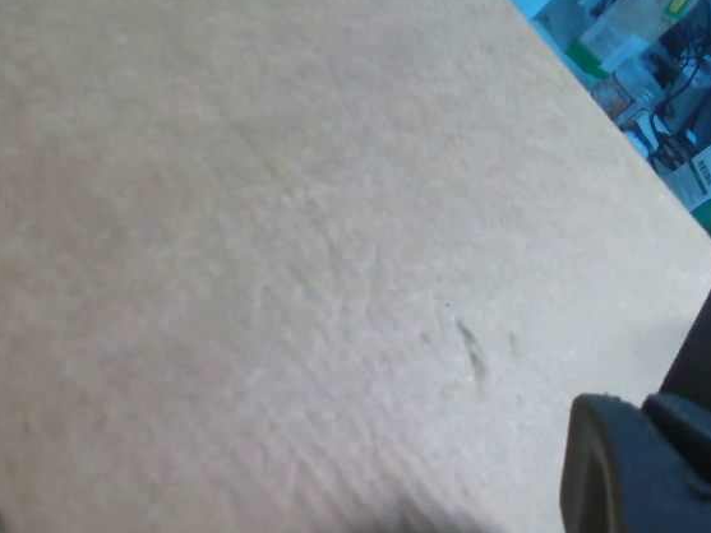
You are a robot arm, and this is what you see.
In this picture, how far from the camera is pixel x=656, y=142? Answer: 118.3 centimetres
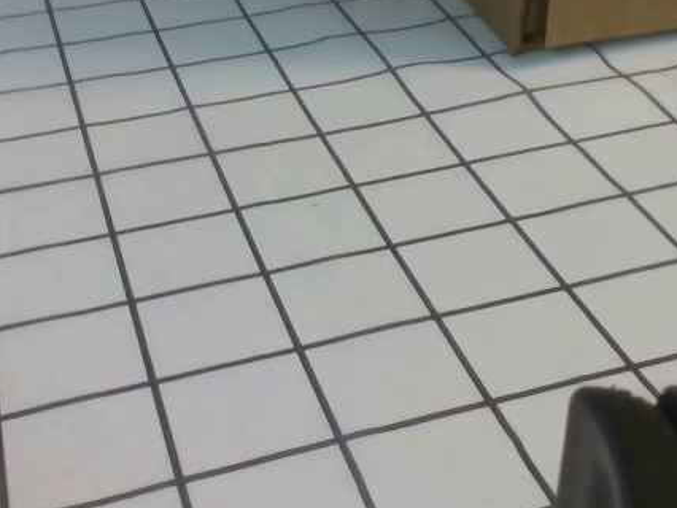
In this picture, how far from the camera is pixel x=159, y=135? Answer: 42.3 centimetres
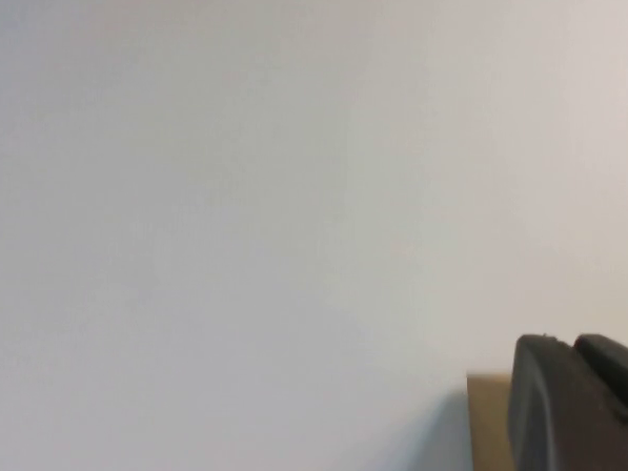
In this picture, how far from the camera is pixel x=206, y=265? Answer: 84.7 centimetres
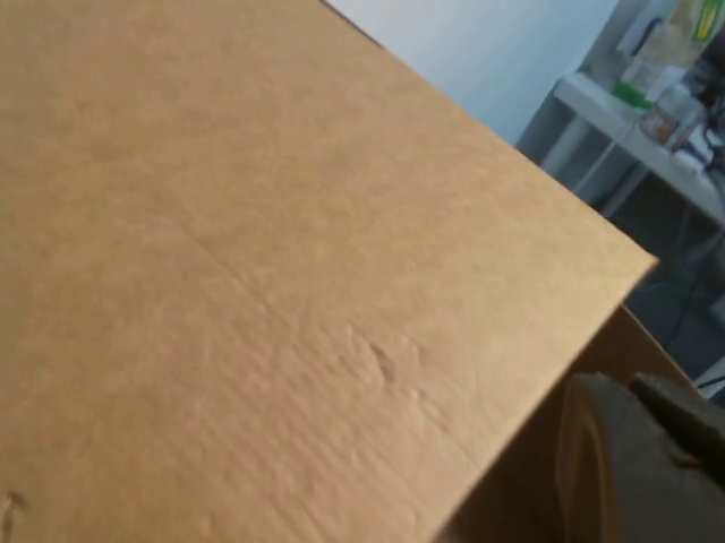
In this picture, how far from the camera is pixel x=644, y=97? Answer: 118.9 centimetres
